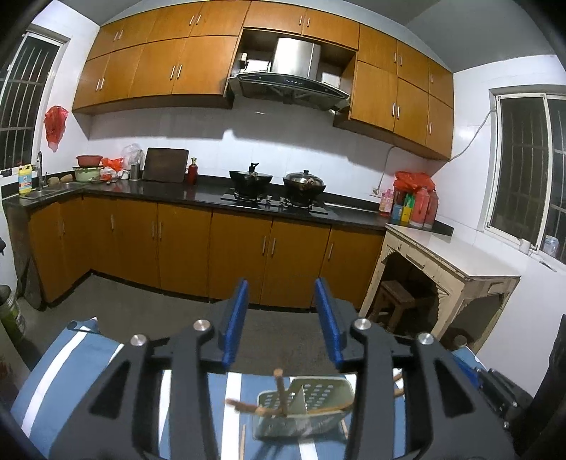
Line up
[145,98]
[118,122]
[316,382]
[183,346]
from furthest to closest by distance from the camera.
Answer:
1. [118,122]
2. [145,98]
3. [316,382]
4. [183,346]

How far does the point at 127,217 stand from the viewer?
1.218 meters

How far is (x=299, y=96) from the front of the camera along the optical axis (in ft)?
4.565

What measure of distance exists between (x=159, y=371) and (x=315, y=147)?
188.3 centimetres

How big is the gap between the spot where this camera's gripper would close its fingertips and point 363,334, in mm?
68

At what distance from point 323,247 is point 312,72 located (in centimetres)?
128.5

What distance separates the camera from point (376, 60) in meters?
1.202

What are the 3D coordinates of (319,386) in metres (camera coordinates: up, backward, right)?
(-0.228, -0.255, 0.055)

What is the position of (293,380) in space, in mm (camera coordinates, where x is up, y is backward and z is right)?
(-214, -256, 16)

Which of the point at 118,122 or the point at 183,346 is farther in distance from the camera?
the point at 118,122

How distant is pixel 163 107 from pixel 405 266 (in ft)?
8.096

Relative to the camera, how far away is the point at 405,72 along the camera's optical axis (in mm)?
1236

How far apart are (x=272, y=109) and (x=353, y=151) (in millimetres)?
802

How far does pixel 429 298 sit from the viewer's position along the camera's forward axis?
3.653 ft

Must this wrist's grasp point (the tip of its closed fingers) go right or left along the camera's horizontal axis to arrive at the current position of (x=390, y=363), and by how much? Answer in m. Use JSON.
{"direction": "right", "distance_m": 0.035}

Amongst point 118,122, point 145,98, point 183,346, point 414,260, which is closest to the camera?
point 183,346

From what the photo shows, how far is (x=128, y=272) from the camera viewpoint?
135.2 centimetres

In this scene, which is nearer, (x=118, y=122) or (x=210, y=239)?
(x=210, y=239)

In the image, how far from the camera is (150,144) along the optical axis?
1596mm

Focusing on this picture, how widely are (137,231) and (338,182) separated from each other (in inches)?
65.42

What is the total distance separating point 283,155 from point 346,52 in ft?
3.502

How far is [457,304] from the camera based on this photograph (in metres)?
0.673

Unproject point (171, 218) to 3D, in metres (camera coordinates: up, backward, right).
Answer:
(0.079, -1.258, -0.710)

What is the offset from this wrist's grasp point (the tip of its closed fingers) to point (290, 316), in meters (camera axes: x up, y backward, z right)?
(-0.601, -1.388, 0.064)

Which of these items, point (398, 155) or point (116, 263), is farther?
point (398, 155)

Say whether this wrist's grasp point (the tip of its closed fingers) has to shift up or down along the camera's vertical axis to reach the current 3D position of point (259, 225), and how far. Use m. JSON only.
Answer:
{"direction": "up", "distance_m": 0.067}

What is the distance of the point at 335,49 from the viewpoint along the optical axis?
48.21 inches
